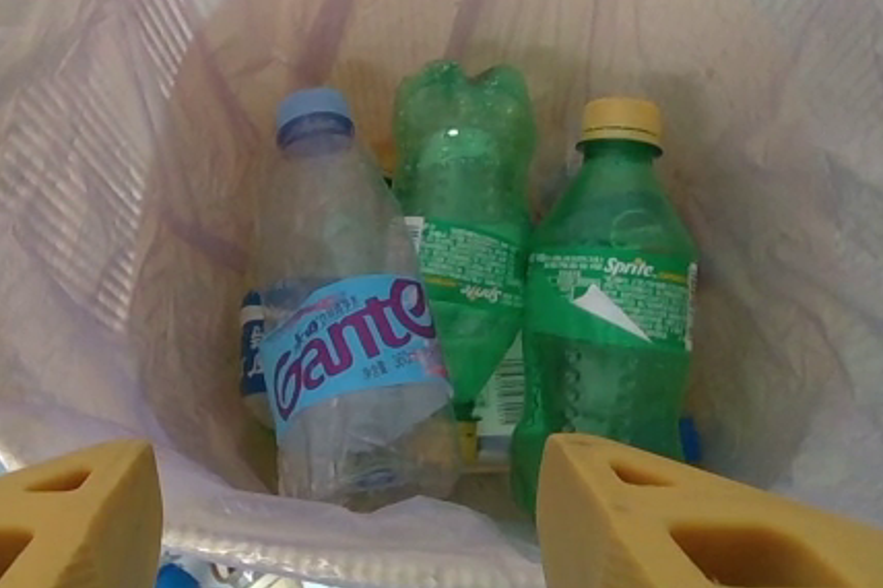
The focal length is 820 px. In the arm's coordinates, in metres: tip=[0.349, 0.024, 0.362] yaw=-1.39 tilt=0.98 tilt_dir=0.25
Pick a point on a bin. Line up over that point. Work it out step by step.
Bin: pixel (31, 122)
Going straight down, the gripper lands at: (382, 530)
Error right in the picture ≈ -0.089 m
Error up in the picture ≈ 0.100 m
Picture right, in the arm's axes = (cos(yaw), sin(yaw)) = (cos(-1.39), sin(-1.39)) = (0.180, -0.984)
Picture up, in the arm's axes = (-sin(yaw), cos(yaw)) = (0.984, 0.180)
Move = error right × picture right + error up × picture up = -0.089 × (0.180, -0.984) + 0.100 × (0.984, 0.180) = (0.082, 0.106) m
Target = tip + move = (0.349, 0.024) + (0.082, 0.106) = (0.431, 0.130) m
Length of the move = √(0.082² + 0.106²) = 0.134 m
Lined up to begin with (within 0.02 m)? 0.134 ≥ 0.02, so no
